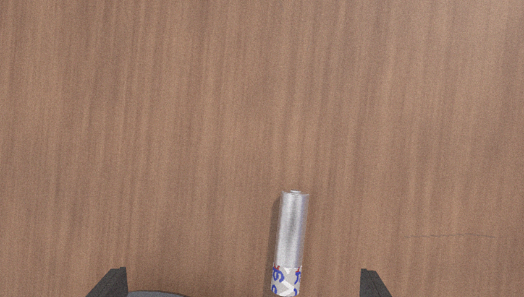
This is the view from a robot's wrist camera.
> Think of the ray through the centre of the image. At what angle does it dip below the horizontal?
80°
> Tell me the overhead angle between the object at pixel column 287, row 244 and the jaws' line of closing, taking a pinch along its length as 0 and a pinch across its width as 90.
84°
